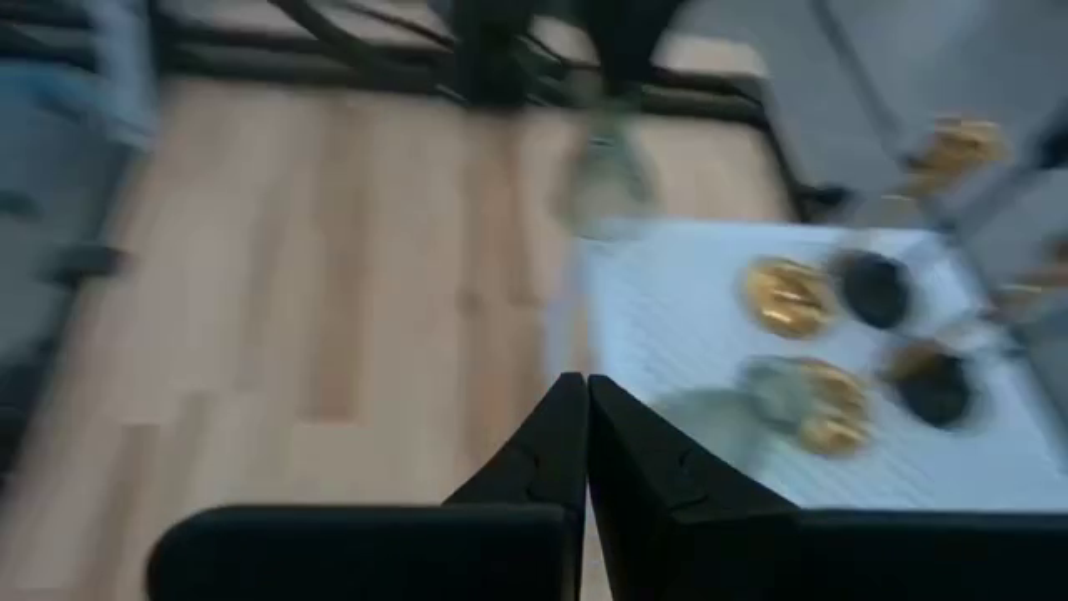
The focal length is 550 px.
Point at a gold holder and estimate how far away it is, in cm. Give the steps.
Position in the image: (788, 292)
Opposite edges: (744, 284), (831, 313)
Size in pixels = √((831 − 744)² + (313 − 284)²) = 92 px
Real size ≈ 6.7 cm
Depth = focal length × real size ÷ size in pixels = 550 × 6.7 ÷ 92 = 40.1 cm
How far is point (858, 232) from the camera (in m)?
0.444
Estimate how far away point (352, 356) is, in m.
0.480
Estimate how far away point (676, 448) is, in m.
0.073
